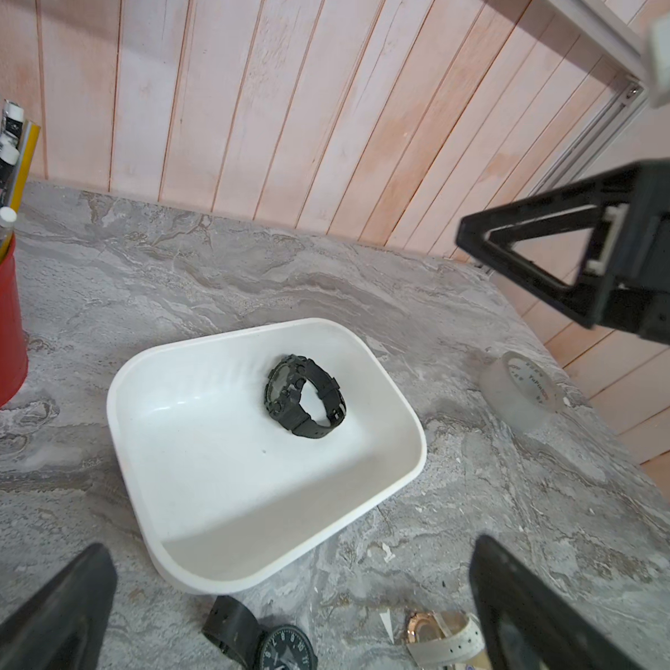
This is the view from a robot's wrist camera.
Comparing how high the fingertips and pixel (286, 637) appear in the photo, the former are higher.
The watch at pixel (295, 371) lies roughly 23.4 cm from the fingertips.
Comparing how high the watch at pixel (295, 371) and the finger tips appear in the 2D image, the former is higher.
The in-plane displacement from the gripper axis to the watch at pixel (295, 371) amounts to 0.3 cm right and 8.1 cm down.
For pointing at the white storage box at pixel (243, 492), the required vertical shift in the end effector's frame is down.
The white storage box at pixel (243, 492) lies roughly 21.4 cm from the fingertips.
